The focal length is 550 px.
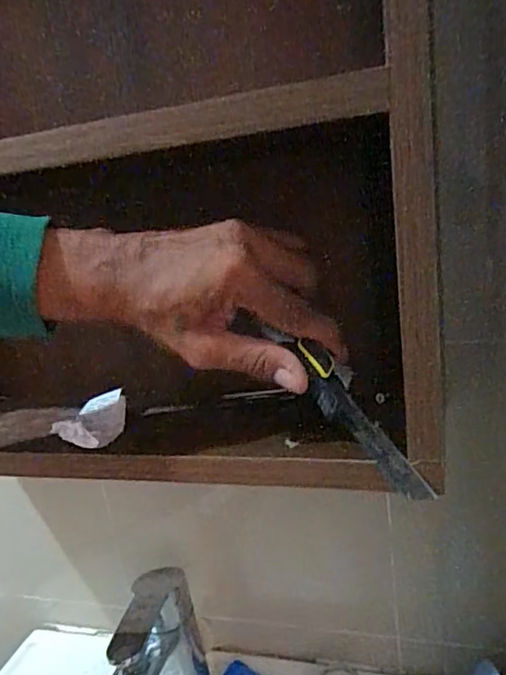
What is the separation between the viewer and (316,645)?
0.541 metres

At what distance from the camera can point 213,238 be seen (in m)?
0.326

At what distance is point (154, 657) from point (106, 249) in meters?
0.349

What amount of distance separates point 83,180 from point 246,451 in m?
0.195

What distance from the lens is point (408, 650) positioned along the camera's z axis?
19.91 inches

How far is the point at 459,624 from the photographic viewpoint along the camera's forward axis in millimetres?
487

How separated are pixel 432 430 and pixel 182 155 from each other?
21.3 cm

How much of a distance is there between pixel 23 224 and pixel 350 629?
0.469 m

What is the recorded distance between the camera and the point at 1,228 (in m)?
0.343

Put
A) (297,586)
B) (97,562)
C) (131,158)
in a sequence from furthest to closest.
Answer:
(97,562) → (297,586) → (131,158)

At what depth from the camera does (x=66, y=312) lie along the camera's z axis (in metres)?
0.350

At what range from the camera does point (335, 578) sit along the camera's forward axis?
1.812 feet

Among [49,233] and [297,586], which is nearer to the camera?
[49,233]

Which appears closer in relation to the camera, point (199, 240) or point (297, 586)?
point (199, 240)

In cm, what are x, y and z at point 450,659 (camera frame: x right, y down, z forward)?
(18.7, 30.5, 48.9)

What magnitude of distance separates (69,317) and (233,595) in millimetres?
378

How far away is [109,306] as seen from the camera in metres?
0.341

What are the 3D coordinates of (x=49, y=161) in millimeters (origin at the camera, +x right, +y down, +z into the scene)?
(-118, -102, 334)

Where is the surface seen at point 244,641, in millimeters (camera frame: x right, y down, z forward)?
(-10, 323, 563)

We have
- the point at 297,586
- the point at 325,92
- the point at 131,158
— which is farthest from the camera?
the point at 297,586

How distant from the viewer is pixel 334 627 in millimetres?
534

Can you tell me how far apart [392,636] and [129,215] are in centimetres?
45.3

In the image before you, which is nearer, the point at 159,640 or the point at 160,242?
the point at 160,242
